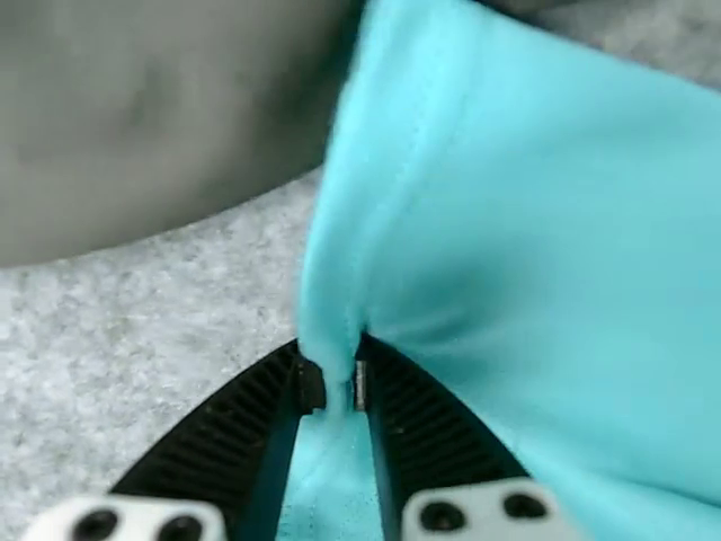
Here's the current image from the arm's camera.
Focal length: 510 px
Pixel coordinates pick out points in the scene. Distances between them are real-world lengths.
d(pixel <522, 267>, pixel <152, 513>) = 8.4 cm
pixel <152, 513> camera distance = 7.2 cm
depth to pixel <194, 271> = 11.0 cm
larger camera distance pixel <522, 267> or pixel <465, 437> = Pixel <522, 267>
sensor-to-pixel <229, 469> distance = 8.5 cm
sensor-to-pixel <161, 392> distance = 12.5 cm
